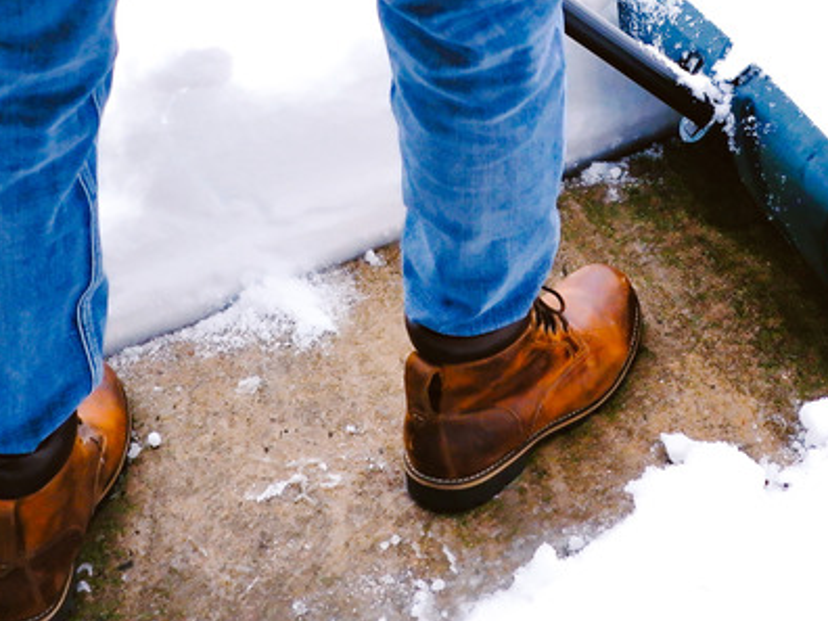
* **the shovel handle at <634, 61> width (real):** 3.3 cm
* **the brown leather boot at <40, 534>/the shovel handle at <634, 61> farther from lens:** The shovel handle
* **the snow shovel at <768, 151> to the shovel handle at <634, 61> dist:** 15.1 cm
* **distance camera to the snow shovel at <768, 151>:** 117.3 cm
